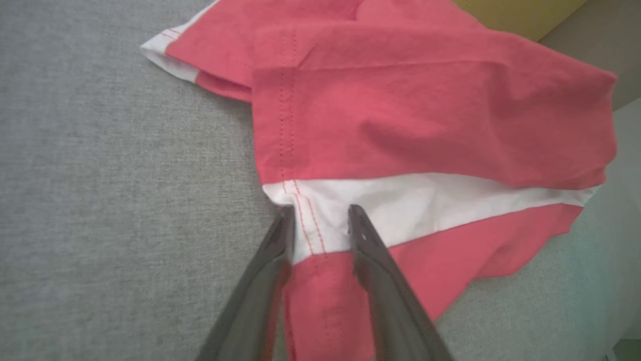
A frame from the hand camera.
Operator: Tell me how far into the scene the point at (291, 94) sits, measured from the camera. No need to be exact.
Robot: 11 centimetres
Operator: Checking: how far is the point at (386, 142) from my camera right now? No need to be exact.
Robot: 12 centimetres
Operator: Can you tell if the point at (384, 104) is closer to the camera than the point at (544, 332)?
Robot: yes
Operator: Depth estimate for the point at (322, 215), please. No need to be exact.
Robot: 11 centimetres
